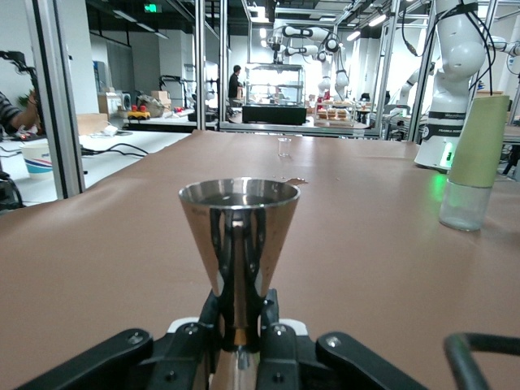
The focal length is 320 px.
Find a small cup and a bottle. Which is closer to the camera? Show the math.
Small cup: at (284, 148), depth ≈ 128.6 cm
Bottle: at (476, 162), depth ≈ 54.2 cm
Depths: 54.2 < 128.6
Closer to the camera: bottle
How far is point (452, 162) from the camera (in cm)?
58.0
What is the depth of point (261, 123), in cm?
236.4
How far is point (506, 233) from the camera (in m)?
0.576
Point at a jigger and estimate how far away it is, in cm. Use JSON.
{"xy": [238, 241], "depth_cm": 10.4}
